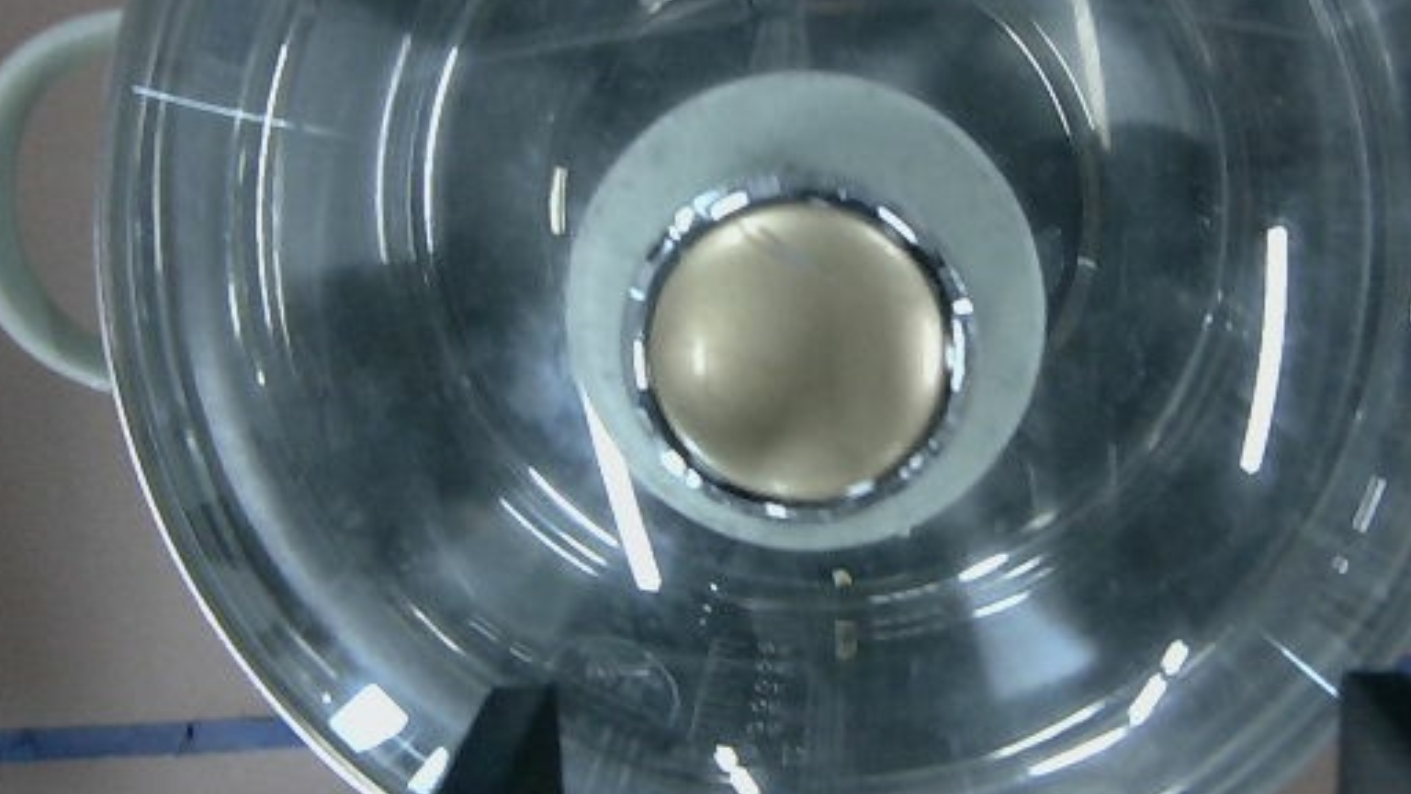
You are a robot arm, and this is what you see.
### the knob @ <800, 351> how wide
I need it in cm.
4 centimetres

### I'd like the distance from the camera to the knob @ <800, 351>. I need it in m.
0.16 metres

